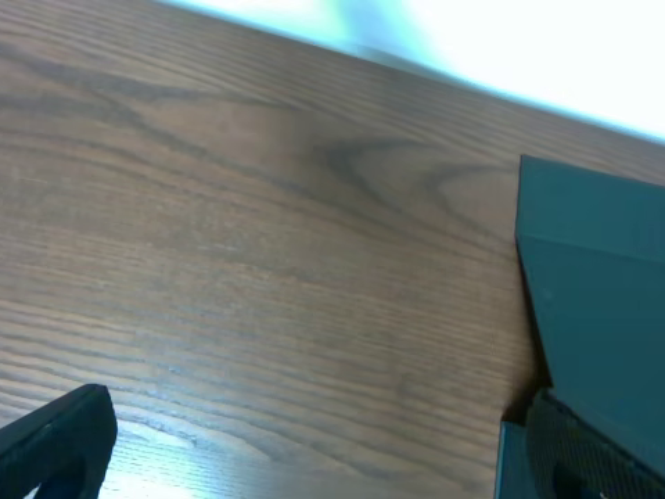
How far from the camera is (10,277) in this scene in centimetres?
33.0

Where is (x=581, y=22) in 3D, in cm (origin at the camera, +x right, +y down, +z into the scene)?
(19.5, -17.8, 35.8)

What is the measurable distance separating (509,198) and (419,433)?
224 mm

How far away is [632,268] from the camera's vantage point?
423 millimetres

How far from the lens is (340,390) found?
364mm

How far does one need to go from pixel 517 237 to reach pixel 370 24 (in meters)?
0.231

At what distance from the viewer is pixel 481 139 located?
42.5 centimetres

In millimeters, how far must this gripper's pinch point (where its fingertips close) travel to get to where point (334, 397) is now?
280

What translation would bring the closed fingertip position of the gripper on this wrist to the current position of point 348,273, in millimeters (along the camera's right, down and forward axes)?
(17, -13, 285)

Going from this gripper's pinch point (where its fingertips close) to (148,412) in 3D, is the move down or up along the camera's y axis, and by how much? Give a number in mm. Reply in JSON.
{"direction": "down", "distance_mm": 89}

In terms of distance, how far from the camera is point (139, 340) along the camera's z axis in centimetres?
34.0

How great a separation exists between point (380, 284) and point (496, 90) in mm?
228

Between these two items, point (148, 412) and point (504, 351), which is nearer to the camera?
point (148, 412)

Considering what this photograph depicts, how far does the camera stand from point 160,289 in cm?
34.9

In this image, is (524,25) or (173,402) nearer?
(173,402)

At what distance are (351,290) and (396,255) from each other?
51mm

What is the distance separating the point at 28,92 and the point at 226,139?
162mm

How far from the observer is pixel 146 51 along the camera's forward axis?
377 millimetres

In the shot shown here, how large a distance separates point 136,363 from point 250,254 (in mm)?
121

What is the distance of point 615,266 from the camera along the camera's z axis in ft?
1.372

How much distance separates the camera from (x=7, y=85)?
0.351 metres

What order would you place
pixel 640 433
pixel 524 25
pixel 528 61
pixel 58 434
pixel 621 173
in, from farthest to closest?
1. pixel 621 173
2. pixel 528 61
3. pixel 524 25
4. pixel 640 433
5. pixel 58 434

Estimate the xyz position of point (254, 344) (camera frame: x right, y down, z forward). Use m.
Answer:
(-0.063, 0.076, 0.357)

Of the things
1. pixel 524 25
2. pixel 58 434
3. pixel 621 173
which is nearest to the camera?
pixel 58 434

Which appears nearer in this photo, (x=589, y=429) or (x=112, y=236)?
(x=589, y=429)

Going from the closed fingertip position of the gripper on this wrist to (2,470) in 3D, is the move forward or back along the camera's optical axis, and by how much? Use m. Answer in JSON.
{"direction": "back", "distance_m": 0.033}

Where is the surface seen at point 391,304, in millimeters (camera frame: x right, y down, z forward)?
(49, 46, 383)
